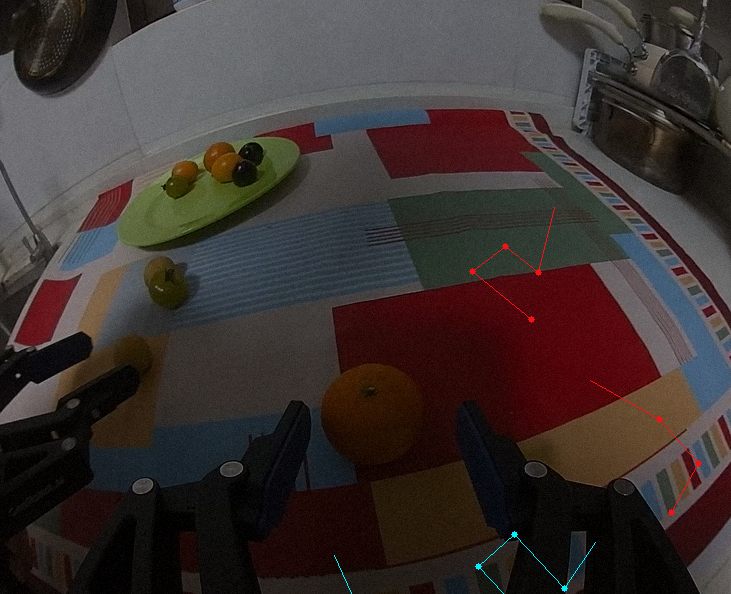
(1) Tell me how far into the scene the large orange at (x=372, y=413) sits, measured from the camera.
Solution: 4.2 inches
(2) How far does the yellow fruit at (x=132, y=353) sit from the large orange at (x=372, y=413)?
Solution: 5.9 inches
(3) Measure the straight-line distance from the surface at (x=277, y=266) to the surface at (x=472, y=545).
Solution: 7.9 inches
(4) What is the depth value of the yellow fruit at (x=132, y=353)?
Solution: 6.0 inches
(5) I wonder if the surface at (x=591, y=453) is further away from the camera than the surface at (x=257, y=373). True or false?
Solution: False
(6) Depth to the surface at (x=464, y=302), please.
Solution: 7.1 inches
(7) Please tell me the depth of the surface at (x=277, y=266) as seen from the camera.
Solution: 8.5 inches
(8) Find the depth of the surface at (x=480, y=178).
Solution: 11.1 inches
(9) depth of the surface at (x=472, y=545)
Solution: 3.7 inches
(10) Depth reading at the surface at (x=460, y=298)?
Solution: 7.2 inches
